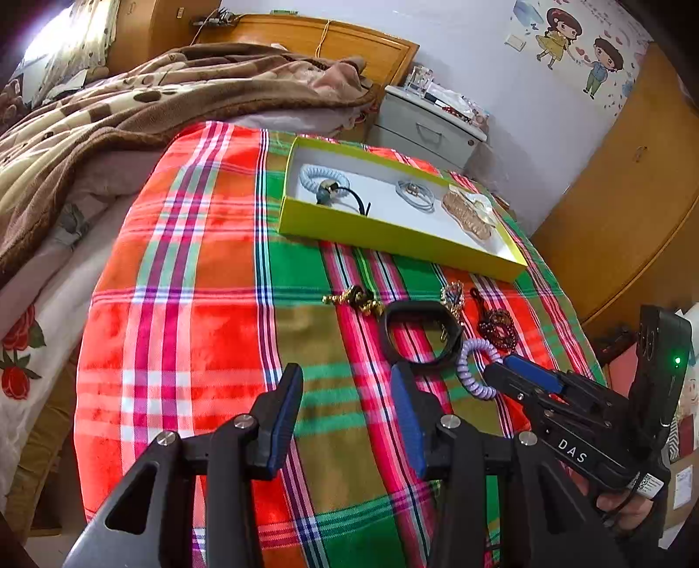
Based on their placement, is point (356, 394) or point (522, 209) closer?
point (356, 394)

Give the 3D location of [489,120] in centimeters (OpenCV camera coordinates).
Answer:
(72.6, -90.3, 98.2)

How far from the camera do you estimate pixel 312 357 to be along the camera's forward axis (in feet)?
0.508

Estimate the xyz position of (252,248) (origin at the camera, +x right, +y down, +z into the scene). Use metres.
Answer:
(-0.068, -0.038, 0.187)

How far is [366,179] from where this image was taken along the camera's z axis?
0.308m

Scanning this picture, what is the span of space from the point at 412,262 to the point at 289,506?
8.40 inches

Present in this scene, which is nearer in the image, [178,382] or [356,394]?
[178,382]

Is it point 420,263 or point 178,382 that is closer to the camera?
point 178,382

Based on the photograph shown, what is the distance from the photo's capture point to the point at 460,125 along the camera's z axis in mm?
727

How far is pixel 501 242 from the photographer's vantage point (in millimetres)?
304

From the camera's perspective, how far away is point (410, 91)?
29.12 inches

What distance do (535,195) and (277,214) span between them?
1496 millimetres

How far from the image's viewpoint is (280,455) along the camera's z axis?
0.070 metres

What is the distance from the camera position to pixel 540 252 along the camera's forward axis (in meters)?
1.139

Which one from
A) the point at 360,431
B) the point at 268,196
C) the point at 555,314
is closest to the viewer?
the point at 360,431

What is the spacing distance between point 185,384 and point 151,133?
0.415 metres

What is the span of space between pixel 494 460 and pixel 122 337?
0.605 feet

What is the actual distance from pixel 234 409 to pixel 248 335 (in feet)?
0.145

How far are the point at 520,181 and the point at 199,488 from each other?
62.96 inches

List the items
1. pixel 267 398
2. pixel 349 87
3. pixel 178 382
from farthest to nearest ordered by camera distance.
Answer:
1. pixel 349 87
2. pixel 178 382
3. pixel 267 398

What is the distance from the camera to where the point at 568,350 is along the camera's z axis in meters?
0.260

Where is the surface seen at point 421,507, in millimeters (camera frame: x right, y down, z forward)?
(44, 118, 115)

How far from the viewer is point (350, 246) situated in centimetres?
22.4
